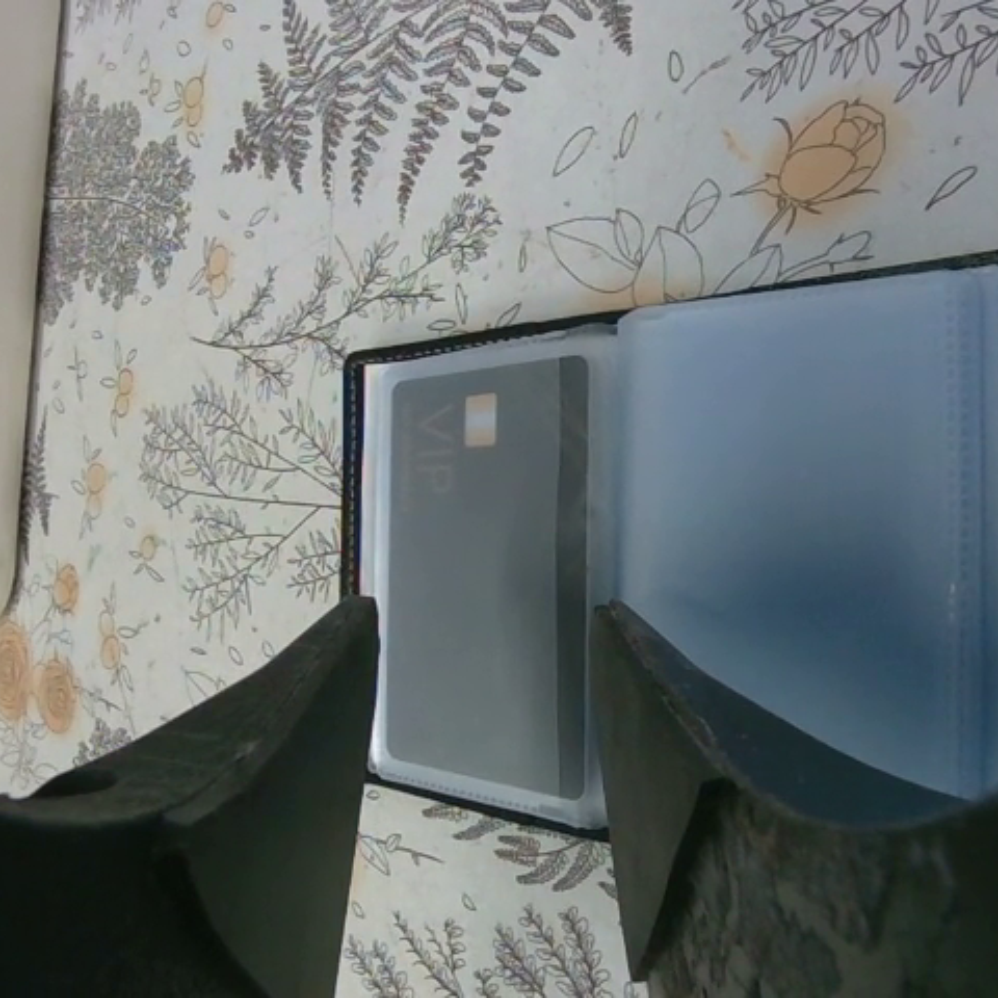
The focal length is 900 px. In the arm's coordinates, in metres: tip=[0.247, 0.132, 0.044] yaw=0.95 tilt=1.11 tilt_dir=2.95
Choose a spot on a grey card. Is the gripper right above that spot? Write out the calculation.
Grey card: at (479, 552)
Where the gripper would land: (613, 611)
Offset right in the picture ≈ -0.025 m
Offset up in the picture ≈ 0.013 m
Picture right, in the arm's axes = (cos(yaw), sin(yaw)) = (cos(0.95), sin(0.95)) = (0.582, 0.813)
Picture up, in the arm's axes = (-sin(yaw), cos(yaw)) = (-0.813, 0.582)
Move = offset right × picture right + offset up × picture up = -0.025 × (0.582, 0.813) + 0.013 × (-0.813, 0.582) = (-0.025, -0.013) m
New position = tip + move = (0.247, 0.132) + (-0.025, -0.013) = (0.222, 0.119) m
Distance to move = √((-0.025)² + (-0.013)²) = 0.028 m
Lined up (within 0.02 m)? 0.028 ≥ 0.02, so no
